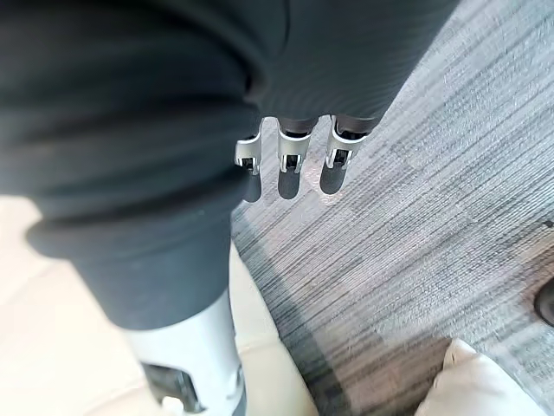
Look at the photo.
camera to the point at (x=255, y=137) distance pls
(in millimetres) 140 millimetres
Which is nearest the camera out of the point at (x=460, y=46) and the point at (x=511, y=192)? the point at (x=511, y=192)
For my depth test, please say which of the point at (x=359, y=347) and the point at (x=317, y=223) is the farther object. the point at (x=317, y=223)
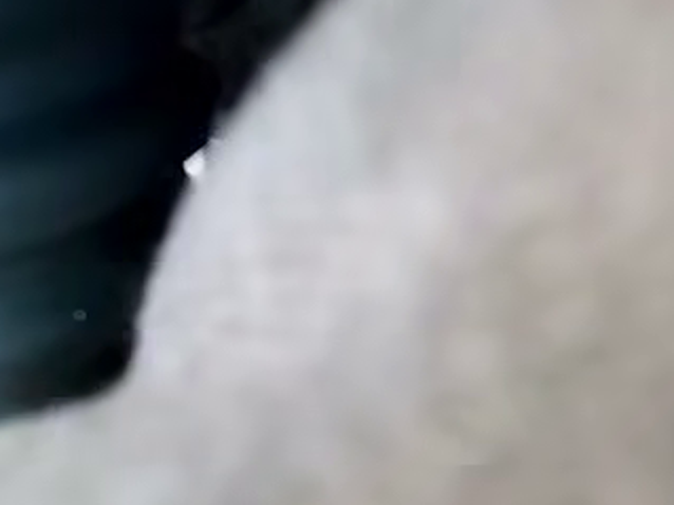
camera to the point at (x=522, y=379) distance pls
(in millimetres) 72 millimetres
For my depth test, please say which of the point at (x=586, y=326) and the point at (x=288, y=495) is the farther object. the point at (x=586, y=326)
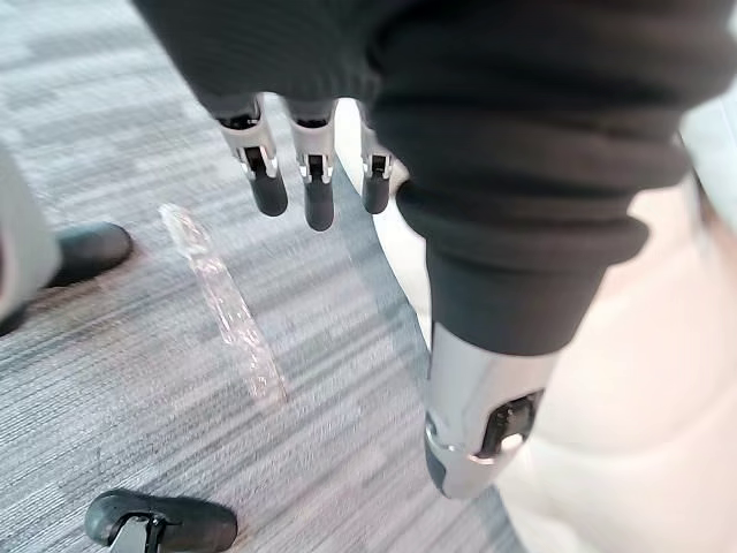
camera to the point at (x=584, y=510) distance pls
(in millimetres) 465 millimetres
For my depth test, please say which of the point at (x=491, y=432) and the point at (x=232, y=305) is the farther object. the point at (x=232, y=305)
